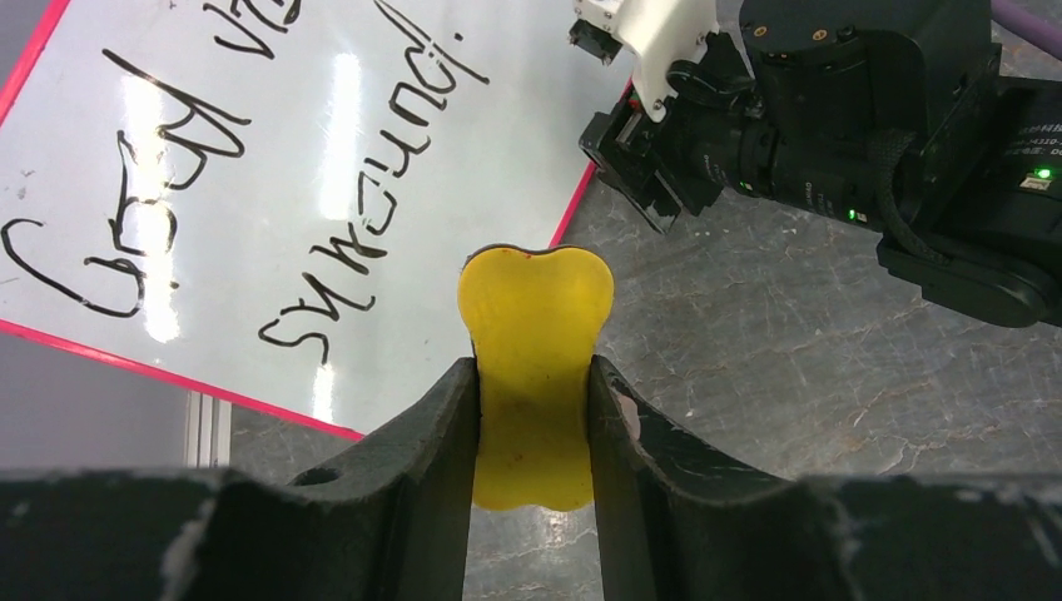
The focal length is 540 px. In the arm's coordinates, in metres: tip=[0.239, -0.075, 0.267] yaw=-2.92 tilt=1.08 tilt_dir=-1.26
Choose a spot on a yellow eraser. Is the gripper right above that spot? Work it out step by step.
Yellow eraser: at (532, 294)
Spot straight below the gripper: (532, 369)
Error right in the picture ≈ 0.005 m
Error up in the picture ≈ 0.016 m
Picture right, in the arm's axes = (cos(yaw), sin(yaw)) = (cos(-2.92), sin(-2.92)) = (-0.976, -0.220)
Picture up, in the arm's axes = (-sin(yaw), cos(yaw)) = (0.220, -0.976)
Move = error right × picture right + error up × picture up = 0.005 × (-0.976, -0.220) + 0.016 × (0.220, -0.976) = (-0.001, -0.017) m
New position = tip + move = (0.239, -0.075) + (-0.001, -0.017) = (0.238, -0.092) m
Distance to move = √((-0.001)² + (-0.017)²) = 0.017 m
Lined up (within 0.02 m)? 0.017 < 0.02, so yes
